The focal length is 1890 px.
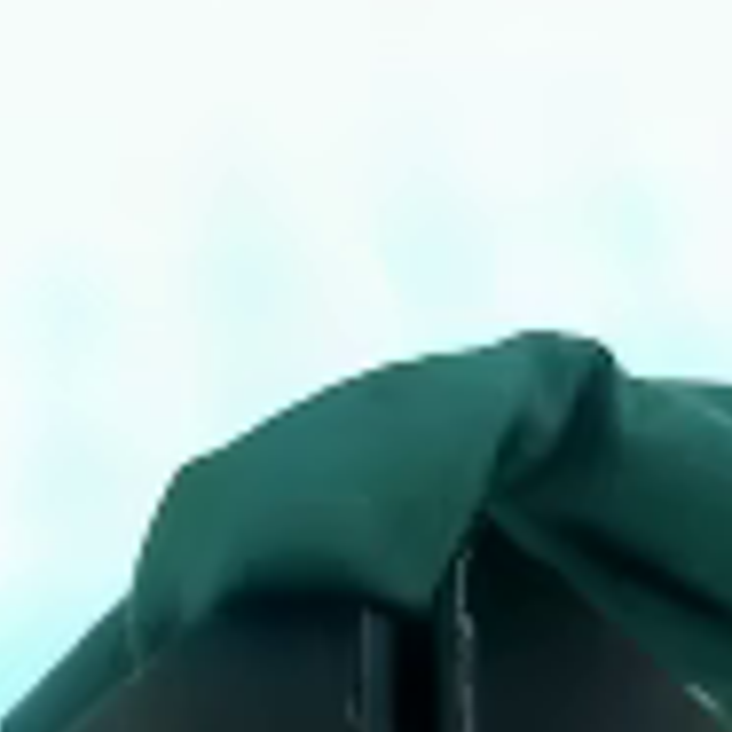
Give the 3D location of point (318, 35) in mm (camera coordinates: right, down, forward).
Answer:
(-20, -144, 817)

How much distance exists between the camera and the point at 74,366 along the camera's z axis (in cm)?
74.1

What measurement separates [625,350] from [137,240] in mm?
202

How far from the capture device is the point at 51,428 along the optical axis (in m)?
0.728

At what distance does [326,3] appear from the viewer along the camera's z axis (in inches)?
32.47

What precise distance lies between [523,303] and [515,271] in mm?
15

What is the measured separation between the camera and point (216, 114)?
0.798 metres

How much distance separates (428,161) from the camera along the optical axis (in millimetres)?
778

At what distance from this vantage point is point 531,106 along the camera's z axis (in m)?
0.790

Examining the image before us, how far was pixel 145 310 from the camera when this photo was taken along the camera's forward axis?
2.466 ft

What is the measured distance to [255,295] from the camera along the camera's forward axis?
2.464ft

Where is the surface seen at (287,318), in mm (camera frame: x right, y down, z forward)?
(-31, -19, 745)

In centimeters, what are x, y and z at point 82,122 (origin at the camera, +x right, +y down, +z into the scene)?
(-12.0, -10.3, 80.0)

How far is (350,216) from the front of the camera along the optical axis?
767mm

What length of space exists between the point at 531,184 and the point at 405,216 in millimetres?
53

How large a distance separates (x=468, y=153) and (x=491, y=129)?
0.051 ft
